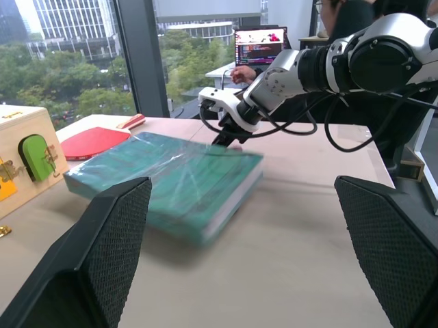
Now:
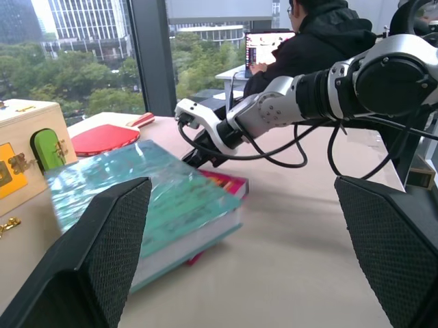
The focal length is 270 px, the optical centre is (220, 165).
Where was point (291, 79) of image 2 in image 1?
moved
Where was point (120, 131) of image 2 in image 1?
[110, 134]
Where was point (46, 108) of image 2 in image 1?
[33, 114]
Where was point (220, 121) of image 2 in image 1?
moved
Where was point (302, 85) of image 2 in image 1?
moved
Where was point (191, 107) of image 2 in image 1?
moved
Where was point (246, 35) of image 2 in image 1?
[235, 32]
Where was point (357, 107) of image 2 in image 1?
moved
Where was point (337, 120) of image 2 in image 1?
moved
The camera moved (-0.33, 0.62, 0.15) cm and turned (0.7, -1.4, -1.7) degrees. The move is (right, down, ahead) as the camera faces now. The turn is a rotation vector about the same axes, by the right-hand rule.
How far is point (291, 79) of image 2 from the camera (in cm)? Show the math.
In image 1: it moved, so can't triangulate
Depth by eye ≈ 33.9 cm
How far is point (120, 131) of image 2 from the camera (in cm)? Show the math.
In image 1: (110, 134)
Lens distortion: small
Corrected for the turn = (110, 134) rotated by (-0.7, 1.4, 1.7) degrees = (119, 135)
Disparity in y = 135 - 131 = 4 px, too small to triangulate
Depth by eye ≈ 59.6 cm
